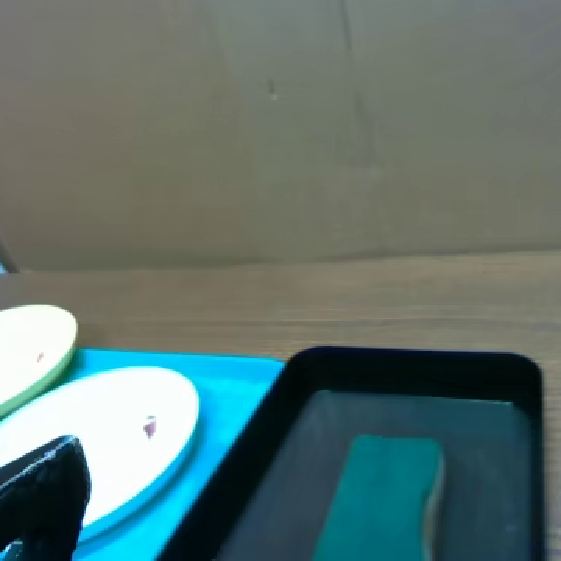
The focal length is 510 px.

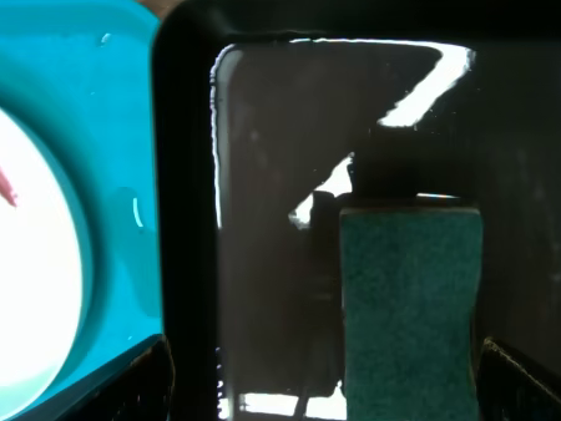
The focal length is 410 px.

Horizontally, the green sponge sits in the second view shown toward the right.
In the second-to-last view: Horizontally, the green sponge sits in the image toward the right.
